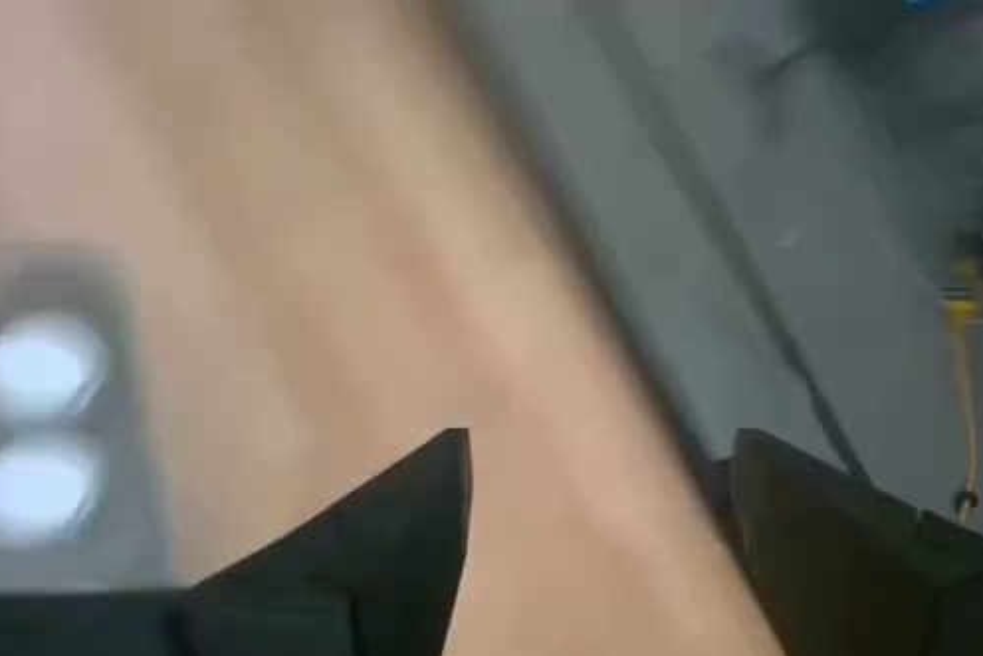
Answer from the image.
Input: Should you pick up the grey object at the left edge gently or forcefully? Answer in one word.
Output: Gently
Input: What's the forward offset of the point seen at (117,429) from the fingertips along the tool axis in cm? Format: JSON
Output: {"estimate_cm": 21.1}
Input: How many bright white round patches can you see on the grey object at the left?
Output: There are two bright white round patches.
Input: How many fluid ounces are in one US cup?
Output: Eight fluid ounces
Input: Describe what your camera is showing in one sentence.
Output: Two dark gripper jaws are over a blurry light wooden surface, with a grey object bearing round white patches at the left and a grey floor with a yellow cable at the right.
